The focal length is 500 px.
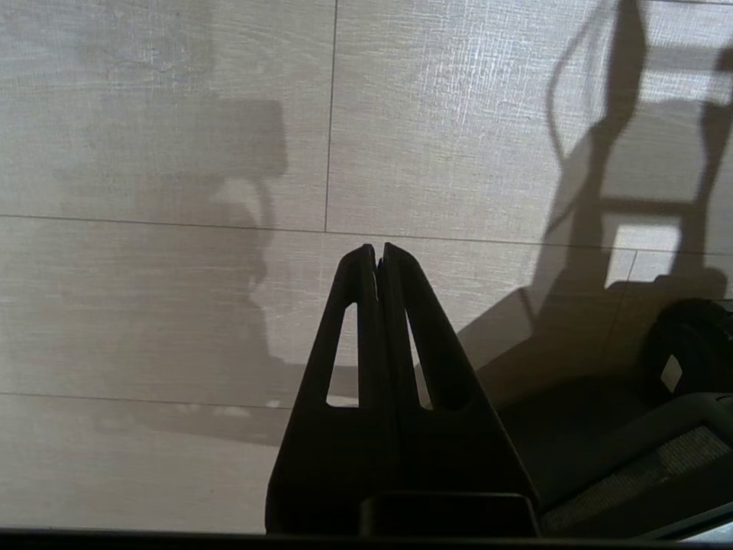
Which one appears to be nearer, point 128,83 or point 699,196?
point 128,83

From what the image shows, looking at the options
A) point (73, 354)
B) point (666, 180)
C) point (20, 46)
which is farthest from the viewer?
point (73, 354)

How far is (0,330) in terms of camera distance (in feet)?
1.526

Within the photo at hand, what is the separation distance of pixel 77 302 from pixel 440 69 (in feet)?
1.263

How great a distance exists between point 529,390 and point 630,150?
0.243 meters

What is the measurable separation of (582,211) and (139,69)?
15.11 inches

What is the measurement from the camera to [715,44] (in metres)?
0.393

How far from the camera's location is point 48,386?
49.3 cm

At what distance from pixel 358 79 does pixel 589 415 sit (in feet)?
1.162

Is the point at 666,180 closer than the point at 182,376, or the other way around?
the point at 666,180

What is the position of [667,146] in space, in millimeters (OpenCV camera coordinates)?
(245, -105, 422)

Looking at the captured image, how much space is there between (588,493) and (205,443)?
0.383m

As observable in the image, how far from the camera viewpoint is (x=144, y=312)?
46.2 centimetres

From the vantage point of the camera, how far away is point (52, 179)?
1.339ft

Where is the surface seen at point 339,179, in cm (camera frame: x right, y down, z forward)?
(-2.3, -8.1, 42.0)

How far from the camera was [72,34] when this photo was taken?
0.366 meters

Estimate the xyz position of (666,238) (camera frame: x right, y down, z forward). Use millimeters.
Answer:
(264, -32, 456)

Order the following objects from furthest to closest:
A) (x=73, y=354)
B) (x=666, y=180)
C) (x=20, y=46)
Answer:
(x=73, y=354) → (x=666, y=180) → (x=20, y=46)

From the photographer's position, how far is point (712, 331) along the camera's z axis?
1.357ft

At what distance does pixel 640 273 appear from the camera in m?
0.468

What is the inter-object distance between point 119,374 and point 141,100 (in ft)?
0.891

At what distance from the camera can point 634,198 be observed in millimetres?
440

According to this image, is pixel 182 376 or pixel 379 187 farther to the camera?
pixel 182 376
